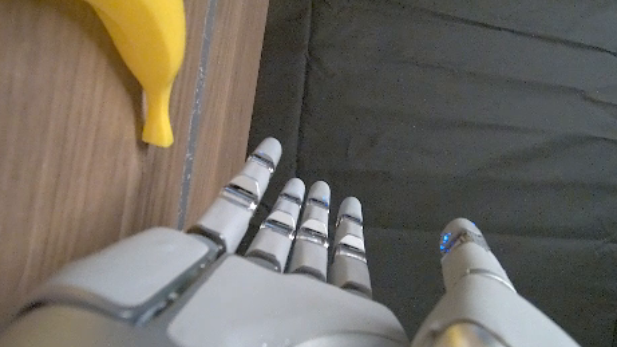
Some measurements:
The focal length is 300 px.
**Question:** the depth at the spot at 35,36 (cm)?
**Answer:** It's 11.3 cm away.

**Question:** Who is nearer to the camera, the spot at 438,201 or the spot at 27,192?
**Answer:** The closer one is the spot at 27,192.

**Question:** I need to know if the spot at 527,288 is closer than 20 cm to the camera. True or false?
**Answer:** False.

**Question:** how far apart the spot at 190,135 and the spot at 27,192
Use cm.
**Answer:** Around 15.3 cm.

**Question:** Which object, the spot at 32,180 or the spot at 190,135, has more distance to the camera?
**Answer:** The farther one is the spot at 190,135.

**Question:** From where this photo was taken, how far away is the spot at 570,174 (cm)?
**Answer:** Depth: 57.2 cm.

